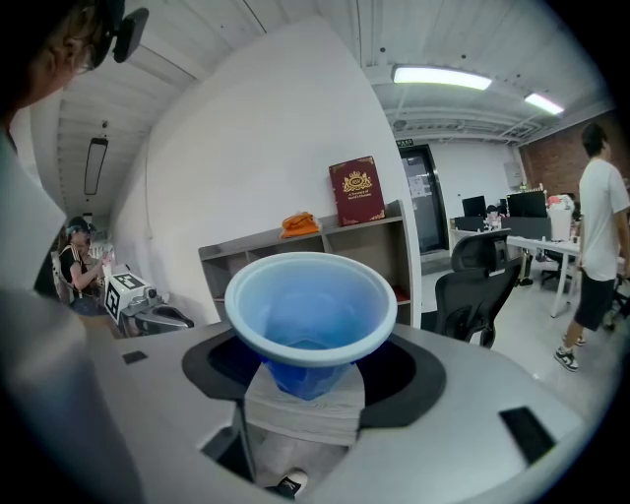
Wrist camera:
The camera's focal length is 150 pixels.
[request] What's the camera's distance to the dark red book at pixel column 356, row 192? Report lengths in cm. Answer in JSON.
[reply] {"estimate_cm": 47.7}
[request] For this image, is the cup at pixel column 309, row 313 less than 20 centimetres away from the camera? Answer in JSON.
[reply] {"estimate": true}
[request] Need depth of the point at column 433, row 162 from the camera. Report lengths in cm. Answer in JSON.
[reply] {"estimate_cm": 234.3}
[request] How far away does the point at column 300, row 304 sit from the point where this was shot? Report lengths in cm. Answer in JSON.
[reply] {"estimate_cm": 9.7}
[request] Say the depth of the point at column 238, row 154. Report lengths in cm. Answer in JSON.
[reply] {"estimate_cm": 63.5}
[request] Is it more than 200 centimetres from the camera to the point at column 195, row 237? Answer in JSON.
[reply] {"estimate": false}
